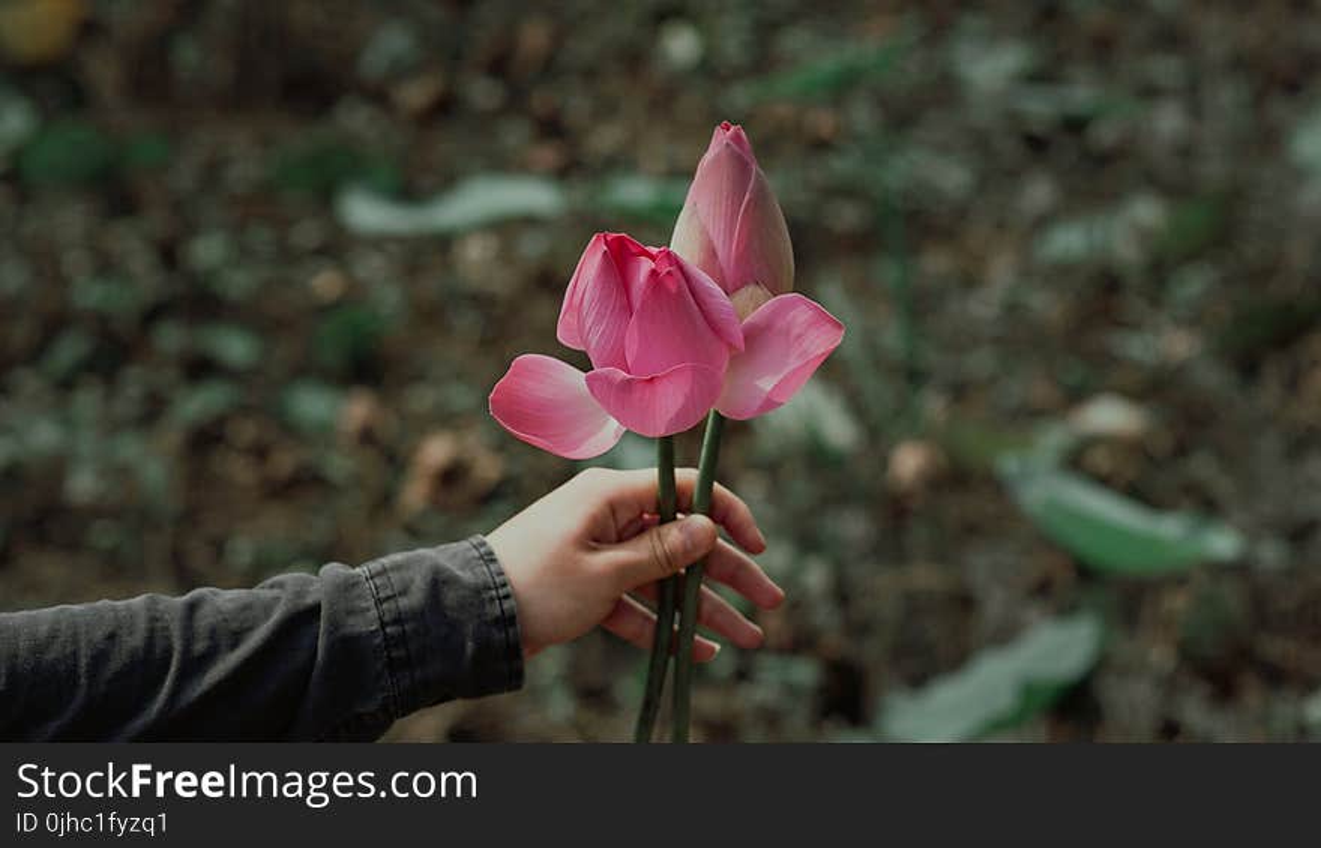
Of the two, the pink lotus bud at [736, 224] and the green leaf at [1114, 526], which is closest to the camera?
the pink lotus bud
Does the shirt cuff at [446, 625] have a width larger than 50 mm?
yes
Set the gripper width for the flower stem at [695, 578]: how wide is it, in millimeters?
10 mm
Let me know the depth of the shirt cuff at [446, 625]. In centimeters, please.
142.9 cm
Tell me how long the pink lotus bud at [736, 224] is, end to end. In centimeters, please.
10.2 cm
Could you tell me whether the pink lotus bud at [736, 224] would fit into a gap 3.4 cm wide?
no
